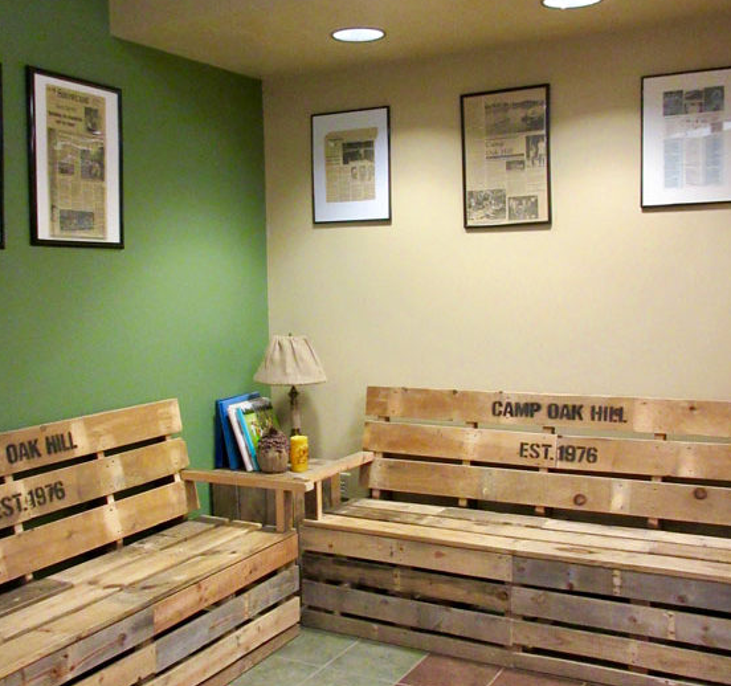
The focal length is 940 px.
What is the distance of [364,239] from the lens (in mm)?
4449

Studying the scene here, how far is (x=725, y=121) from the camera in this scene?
3.67 meters

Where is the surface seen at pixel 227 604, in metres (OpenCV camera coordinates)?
(-0.49, 0.93, 3.34)

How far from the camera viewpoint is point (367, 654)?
3.60 meters

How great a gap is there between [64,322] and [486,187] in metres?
1.87

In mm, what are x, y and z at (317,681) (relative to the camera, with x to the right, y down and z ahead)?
(-173, 1208, 3353)

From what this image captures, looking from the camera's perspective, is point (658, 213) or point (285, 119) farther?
point (285, 119)

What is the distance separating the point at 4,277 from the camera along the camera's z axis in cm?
325

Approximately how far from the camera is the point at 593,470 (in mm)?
3832

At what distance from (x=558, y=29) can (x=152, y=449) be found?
7.68 feet

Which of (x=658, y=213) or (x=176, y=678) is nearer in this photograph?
(x=176, y=678)

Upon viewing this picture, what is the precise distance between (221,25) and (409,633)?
2.46m

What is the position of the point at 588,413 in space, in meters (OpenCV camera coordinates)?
(0.91, 0.29, 3.89)

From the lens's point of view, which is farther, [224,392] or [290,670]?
[224,392]

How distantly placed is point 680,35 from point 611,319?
115 centimetres

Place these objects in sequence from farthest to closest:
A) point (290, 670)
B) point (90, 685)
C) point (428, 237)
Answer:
point (428, 237) > point (290, 670) > point (90, 685)

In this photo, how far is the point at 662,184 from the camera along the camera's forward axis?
3.81m

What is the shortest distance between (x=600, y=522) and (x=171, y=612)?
72.1 inches

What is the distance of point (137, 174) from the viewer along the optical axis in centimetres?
383

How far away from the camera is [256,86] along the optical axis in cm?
460

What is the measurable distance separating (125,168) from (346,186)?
112 centimetres

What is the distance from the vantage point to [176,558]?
3408 millimetres

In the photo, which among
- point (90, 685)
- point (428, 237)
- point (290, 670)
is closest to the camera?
point (90, 685)
